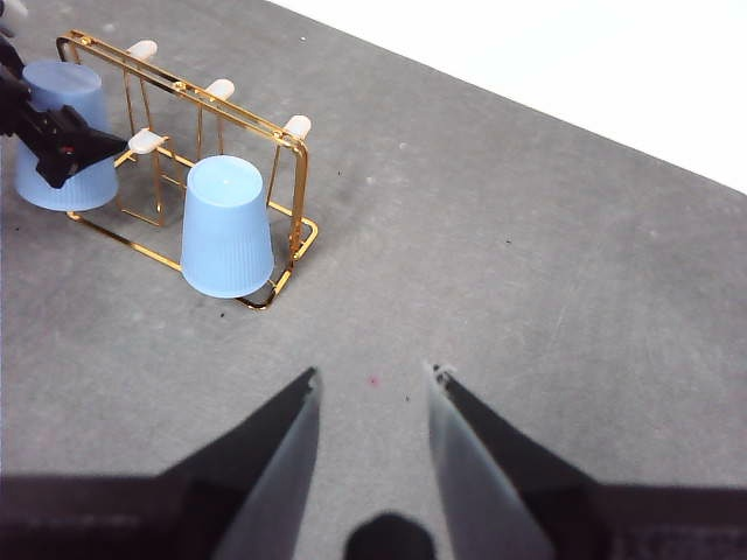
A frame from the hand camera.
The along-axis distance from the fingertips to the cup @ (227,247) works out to 303 millimetres.
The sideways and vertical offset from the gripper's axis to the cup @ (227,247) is 126 millimetres to the left and 59 millimetres down.
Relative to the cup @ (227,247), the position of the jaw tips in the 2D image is lower.
